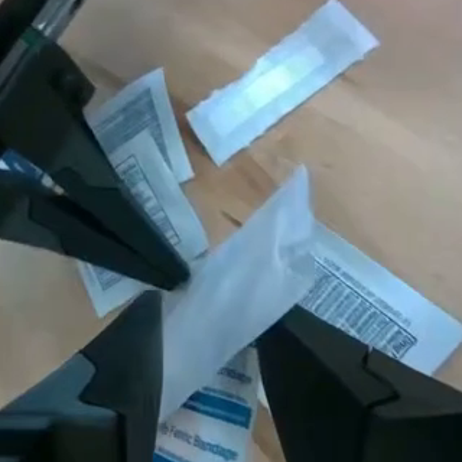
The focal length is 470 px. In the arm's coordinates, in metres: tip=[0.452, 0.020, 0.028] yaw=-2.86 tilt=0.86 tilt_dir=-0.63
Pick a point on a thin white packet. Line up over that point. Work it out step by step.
Thin white packet: pixel (251, 280)
Where the gripper would land: (275, 327)
Gap right in the image ≈ -0.004 m
Gap up in the image ≈ 0.013 m
Image right, in the arm's axes = (cos(yaw), sin(yaw)) = (cos(-2.86), sin(-2.86)) = (-0.961, -0.278)
Image up, in the arm's axes = (-sin(yaw), cos(yaw)) = (0.278, -0.961)
Move = gap right × image right + gap up × image up = -0.004 × (-0.961, -0.278) + 0.013 × (0.278, -0.961) = (0.007, -0.011) m
Target = tip + move = (0.452, 0.020) + (0.007, -0.011) = (0.459, 0.009) m
Distance to move = √(0.007² + (-0.011)²) = 0.013 m
Lined up already (within 0.02 m)? 0.013 < 0.02, so yes
